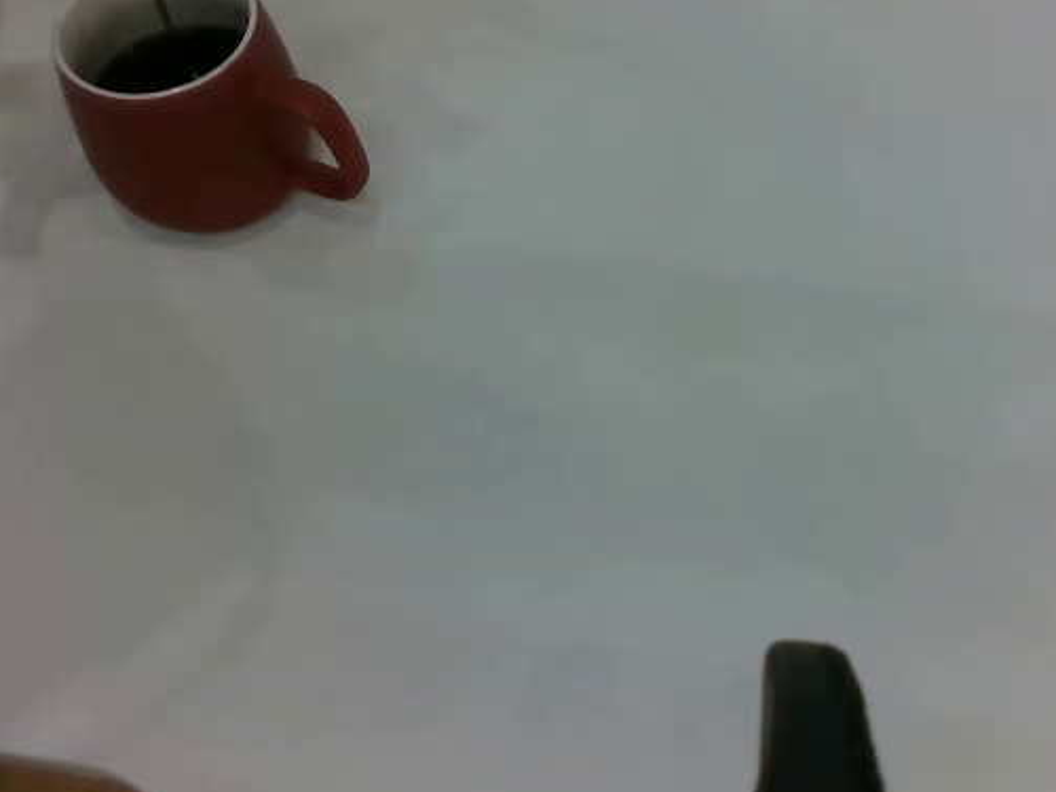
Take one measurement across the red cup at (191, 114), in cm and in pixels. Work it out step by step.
Physical span: about 9.4 cm
Edges: (104, 181), (282, 45)
Apparent span = sqrt((282 - 104)^2 + (181 - 45)^2) = 224 px
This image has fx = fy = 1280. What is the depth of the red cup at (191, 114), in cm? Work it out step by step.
Depth = focal length * physical span / apparent span = 1280 * 9.4 / 224 = 53.7 cm
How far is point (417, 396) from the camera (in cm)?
52.7
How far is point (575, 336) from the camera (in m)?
0.542
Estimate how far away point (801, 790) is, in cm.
9.7
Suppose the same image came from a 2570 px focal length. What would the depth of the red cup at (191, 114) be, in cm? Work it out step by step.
Depth = focal length * physical span / apparent span = 2570 * 9.4 / 224 = 107.8 cm
